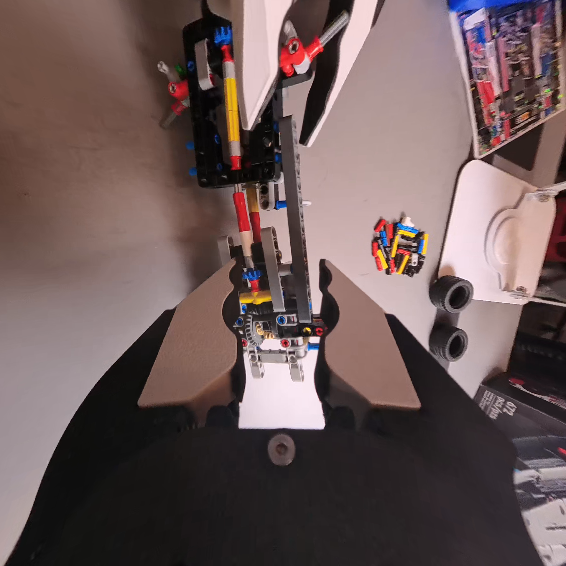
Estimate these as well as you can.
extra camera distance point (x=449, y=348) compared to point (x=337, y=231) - 7.4 cm
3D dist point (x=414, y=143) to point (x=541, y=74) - 23.9 cm
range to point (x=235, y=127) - 13.5 cm
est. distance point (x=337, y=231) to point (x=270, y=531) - 22.5 cm
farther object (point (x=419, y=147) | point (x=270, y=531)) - point (x=419, y=147)
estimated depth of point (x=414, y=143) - 25.5 cm
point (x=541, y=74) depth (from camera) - 31.2 cm
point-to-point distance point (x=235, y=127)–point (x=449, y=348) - 34.8 cm
